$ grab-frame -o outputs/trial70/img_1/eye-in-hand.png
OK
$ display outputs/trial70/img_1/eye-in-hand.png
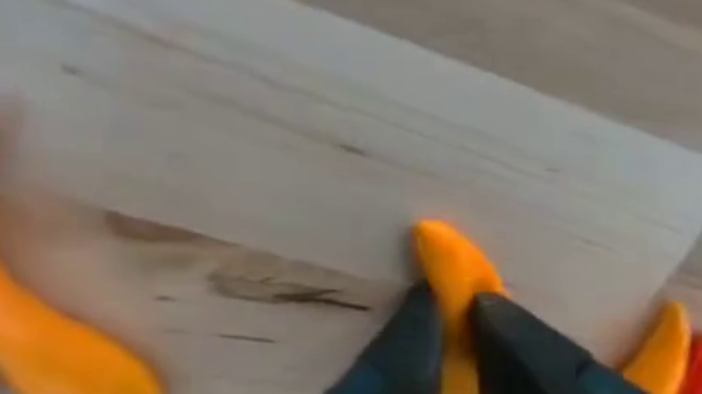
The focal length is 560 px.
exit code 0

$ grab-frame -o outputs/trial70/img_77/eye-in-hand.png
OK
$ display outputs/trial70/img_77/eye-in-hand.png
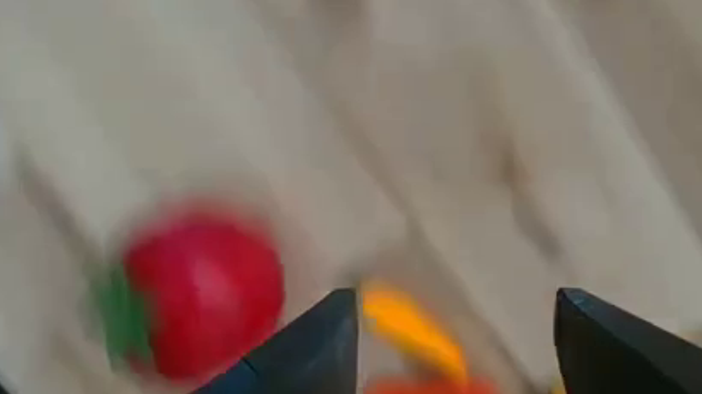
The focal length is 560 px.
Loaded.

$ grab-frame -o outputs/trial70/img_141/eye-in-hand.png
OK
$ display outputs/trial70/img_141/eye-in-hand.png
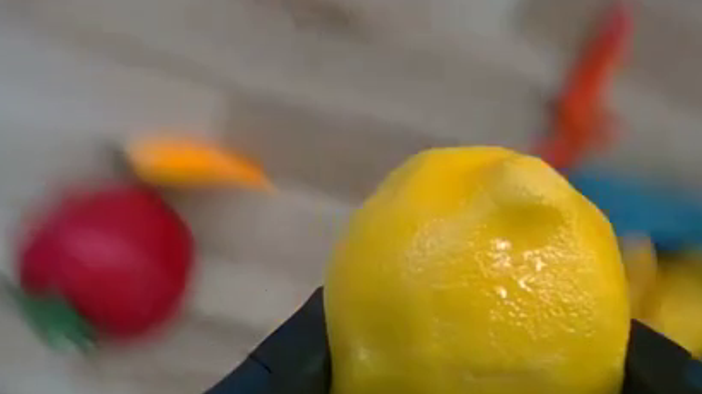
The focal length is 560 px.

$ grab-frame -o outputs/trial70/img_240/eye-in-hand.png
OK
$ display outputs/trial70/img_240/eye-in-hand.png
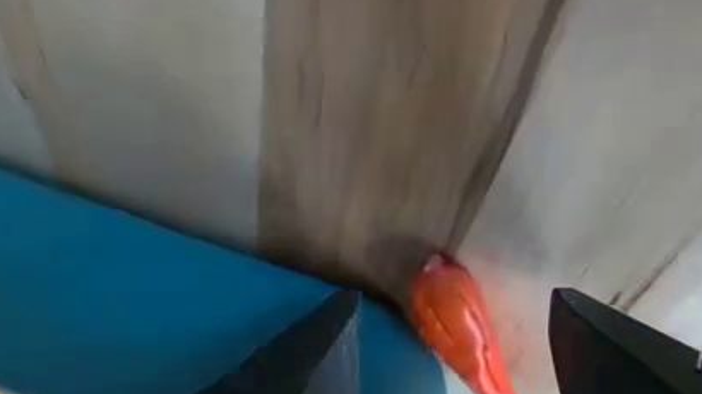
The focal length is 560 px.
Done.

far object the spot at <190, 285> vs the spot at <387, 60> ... the spot at <190, 285>
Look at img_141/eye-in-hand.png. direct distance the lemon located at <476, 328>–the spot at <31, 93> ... 23.3 centimetres
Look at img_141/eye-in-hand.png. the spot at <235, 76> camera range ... 23.9 centimetres
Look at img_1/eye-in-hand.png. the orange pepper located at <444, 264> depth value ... 9.8 centimetres
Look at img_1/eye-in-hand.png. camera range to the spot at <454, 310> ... 10.1 centimetres
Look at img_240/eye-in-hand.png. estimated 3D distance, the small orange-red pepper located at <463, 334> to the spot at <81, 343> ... 7.2 centimetres
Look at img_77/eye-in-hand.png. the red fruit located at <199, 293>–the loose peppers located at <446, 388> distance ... 11.3 centimetres
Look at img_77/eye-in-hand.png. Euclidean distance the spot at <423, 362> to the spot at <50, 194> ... 18.3 centimetres
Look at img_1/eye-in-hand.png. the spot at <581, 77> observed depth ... 8.6 centimetres
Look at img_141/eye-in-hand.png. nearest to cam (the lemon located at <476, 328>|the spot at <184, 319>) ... the lemon located at <476, 328>
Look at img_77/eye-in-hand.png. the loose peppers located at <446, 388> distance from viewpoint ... 23.4 centimetres
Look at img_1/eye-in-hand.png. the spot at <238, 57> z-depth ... 8.7 centimetres
